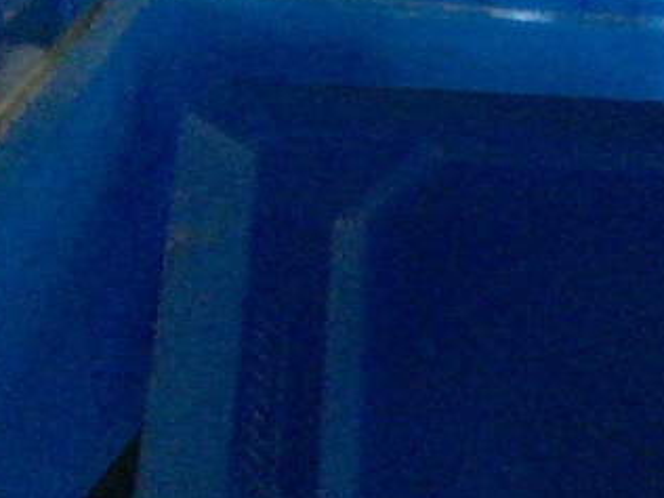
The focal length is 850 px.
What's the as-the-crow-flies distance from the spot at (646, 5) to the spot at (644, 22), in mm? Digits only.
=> 20
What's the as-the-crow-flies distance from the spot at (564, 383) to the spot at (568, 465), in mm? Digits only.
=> 6
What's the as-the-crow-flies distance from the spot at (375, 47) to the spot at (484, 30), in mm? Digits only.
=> 53
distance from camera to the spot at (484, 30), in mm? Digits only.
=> 398
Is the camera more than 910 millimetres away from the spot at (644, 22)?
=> Nope
